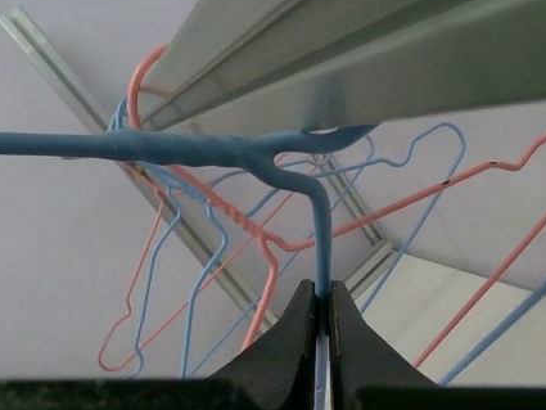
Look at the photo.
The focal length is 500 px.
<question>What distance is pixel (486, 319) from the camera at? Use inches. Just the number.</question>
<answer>28.1</answer>
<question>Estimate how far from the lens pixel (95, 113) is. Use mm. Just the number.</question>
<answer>835</answer>
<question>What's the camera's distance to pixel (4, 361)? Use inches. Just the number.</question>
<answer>33.9</answer>
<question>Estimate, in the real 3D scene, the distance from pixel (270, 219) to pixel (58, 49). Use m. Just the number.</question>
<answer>0.452</answer>
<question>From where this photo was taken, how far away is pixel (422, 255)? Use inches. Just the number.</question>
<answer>37.6</answer>
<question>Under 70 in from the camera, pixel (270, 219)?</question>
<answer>yep</answer>
